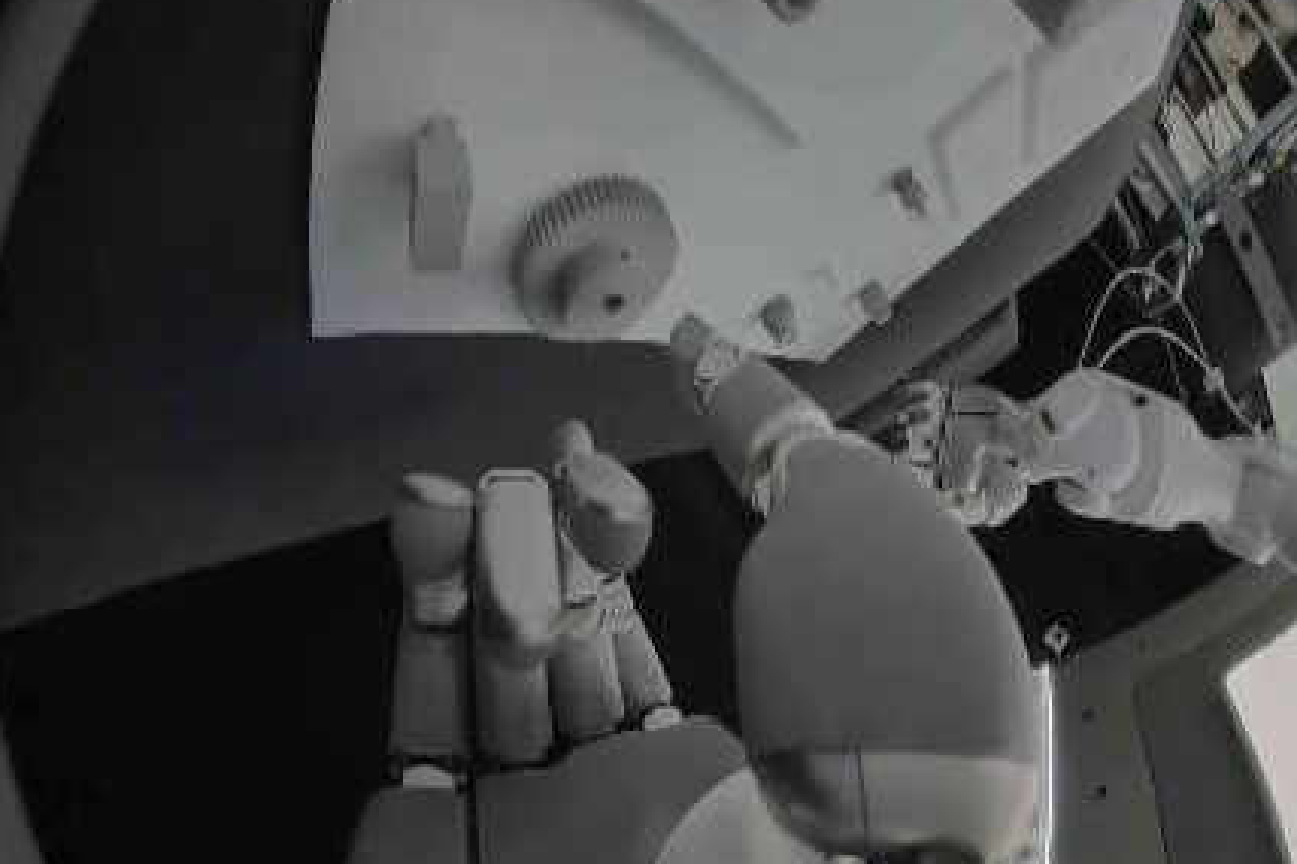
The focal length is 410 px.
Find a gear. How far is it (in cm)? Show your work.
Location: (595, 250)
Edges: (530, 321), (656, 194)
Apparent size = √((656 − 530)² + (321 − 194)²) = 179 px
Physical size ≈ 5.8 cm
Depth = focal length × physical size / apparent size = 410 × 5.8 / 179 = 13.3 cm
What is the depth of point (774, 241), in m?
0.189
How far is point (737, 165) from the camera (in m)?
0.137
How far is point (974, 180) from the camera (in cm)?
19.2
